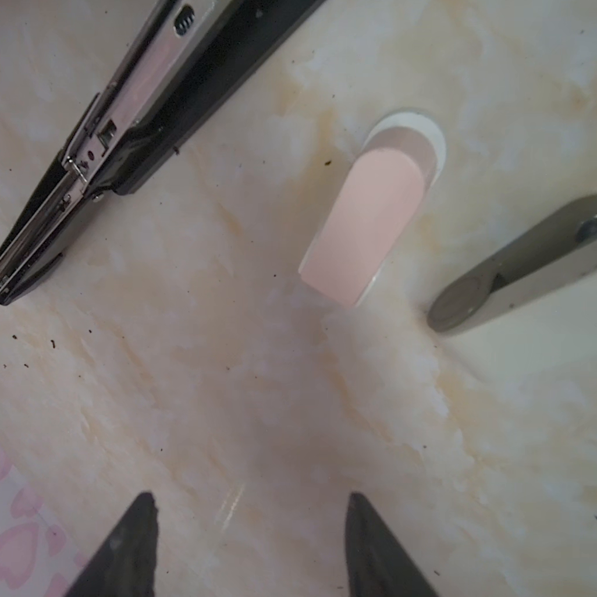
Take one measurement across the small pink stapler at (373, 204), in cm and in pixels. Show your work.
Actual size ~ 2.1 cm
Edge pixels: (342, 186), (407, 225)
Apparent size = sqrt((407 - 342)**2 + (225 - 186)**2) = 76 px
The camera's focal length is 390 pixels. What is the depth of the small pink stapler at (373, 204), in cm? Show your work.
Distance = focal length * actual size / apparent size = 390 * 2.1 / 76 = 10.8 cm
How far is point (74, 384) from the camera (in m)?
0.330
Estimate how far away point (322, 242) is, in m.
0.131
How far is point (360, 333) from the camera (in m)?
0.182
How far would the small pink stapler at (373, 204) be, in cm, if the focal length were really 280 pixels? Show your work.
Distance = focal length * actual size / apparent size = 280 * 2.1 / 76 = 7.7 cm
